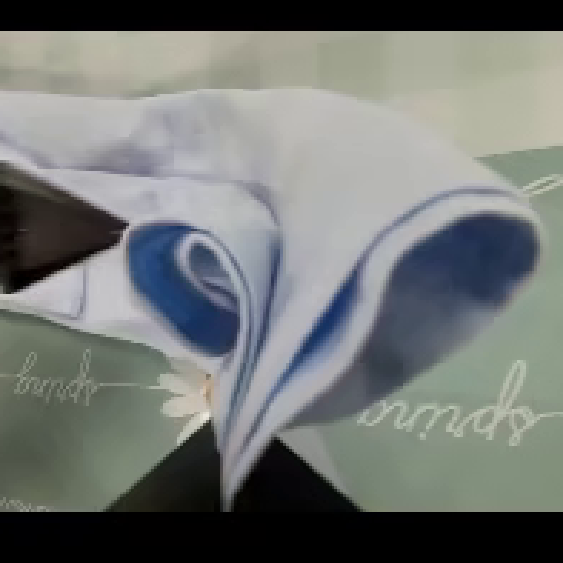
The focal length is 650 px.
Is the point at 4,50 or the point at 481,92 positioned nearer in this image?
the point at 481,92

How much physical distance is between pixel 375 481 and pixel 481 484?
60 millimetres

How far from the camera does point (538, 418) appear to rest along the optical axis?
13.80 inches

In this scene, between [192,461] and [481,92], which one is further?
[481,92]

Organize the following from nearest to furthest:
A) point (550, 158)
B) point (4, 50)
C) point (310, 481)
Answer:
1. point (310, 481)
2. point (550, 158)
3. point (4, 50)

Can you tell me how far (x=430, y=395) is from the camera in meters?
0.38

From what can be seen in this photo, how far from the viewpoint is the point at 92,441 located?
1.581 feet

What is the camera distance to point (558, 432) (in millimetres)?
346

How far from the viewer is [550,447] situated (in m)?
0.35

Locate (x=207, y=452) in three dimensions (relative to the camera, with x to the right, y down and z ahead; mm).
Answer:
(-18, 43, 160)

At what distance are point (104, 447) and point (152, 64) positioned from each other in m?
0.28

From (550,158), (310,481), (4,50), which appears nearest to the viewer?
(310,481)

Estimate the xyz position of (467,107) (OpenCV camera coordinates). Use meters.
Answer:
(0.098, -0.093, 0.364)

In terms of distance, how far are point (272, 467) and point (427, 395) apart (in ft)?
0.79

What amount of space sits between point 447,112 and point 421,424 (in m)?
0.17

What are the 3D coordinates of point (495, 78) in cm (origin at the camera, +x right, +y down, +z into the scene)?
(11.0, -10.5, 35.7)

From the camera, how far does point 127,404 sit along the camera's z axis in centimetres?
46.6

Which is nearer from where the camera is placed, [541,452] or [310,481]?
[310,481]

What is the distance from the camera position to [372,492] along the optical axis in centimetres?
39.2

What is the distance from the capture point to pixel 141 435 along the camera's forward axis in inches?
18.08

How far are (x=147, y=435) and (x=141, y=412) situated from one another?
17 millimetres

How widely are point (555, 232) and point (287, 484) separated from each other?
25.1 centimetres

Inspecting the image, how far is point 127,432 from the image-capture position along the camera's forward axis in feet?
1.53
